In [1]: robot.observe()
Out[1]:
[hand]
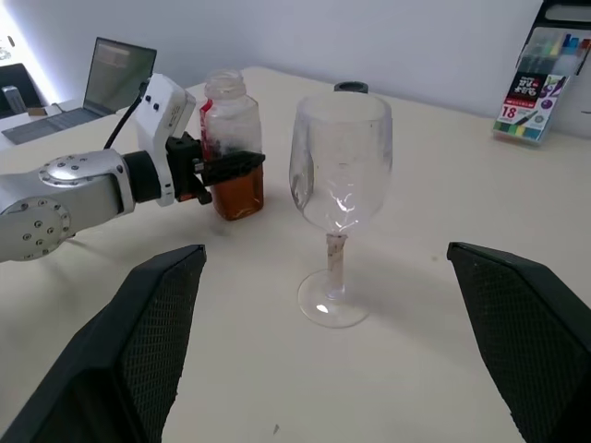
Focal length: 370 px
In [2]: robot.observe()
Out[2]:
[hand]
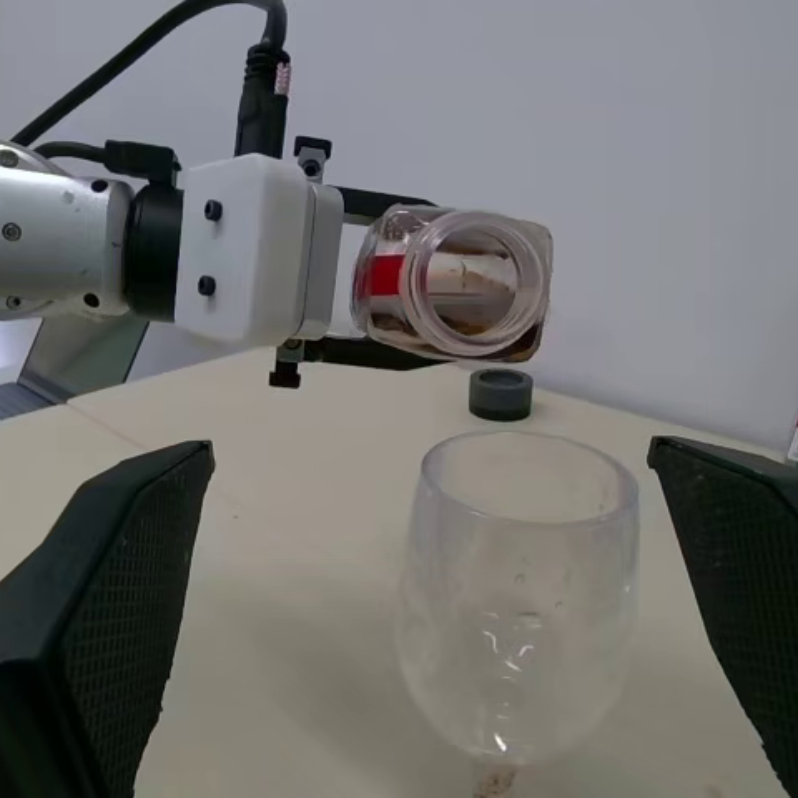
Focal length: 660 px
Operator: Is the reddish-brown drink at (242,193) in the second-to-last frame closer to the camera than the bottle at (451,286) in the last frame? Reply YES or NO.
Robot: NO.
